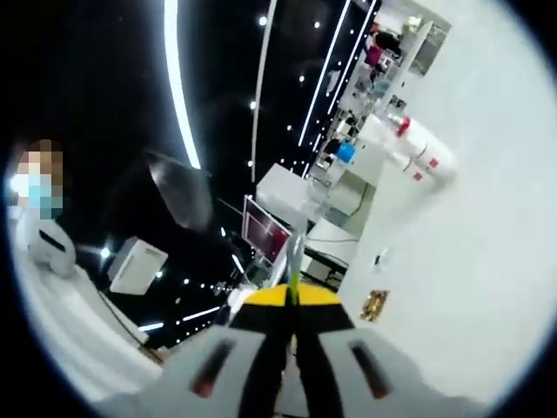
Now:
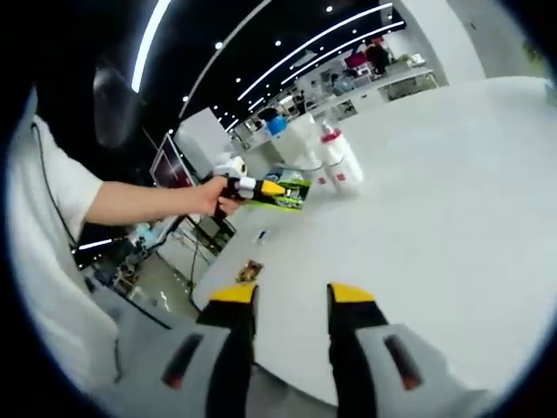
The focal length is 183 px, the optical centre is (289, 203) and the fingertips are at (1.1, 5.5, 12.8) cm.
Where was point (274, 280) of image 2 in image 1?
[402, 305]
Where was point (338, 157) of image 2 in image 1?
[421, 143]
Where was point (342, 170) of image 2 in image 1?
[431, 155]
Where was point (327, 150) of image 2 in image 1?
[408, 141]
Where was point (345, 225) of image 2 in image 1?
[457, 211]
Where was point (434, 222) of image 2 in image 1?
out of view
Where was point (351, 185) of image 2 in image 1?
[445, 168]
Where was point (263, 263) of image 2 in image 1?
[388, 289]
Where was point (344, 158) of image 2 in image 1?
[426, 141]
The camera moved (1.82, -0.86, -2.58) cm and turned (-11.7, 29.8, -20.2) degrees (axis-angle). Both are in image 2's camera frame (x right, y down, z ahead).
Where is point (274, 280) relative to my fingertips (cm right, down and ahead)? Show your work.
Match in image 1: (402, 305)
Lens distortion: too large to triangulate
Depth by eye: about 29.7 cm
Right of the camera: about -2.7 cm
Down from the camera: about 13.4 cm
From the fingertips = (right, down, depth) - fingertips = (-2.7, 13.4, 29.7) - (1.1, 5.5, 12.8) = (-3.8, 7.9, 16.9) cm
Between the fingers? no
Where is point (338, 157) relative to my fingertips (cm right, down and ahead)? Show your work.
Match in image 1: (421, 143)
Lens distortion: too large to triangulate
Depth by eye: about 32.5 cm
Right of the camera: about 9.0 cm
Down from the camera: about -8.7 cm
From the fingertips = (right, down, depth) - fingertips = (9.0, -8.7, 32.5) - (1.1, 5.5, 12.8) = (7.9, -14.2, 19.7) cm
Between the fingers? no
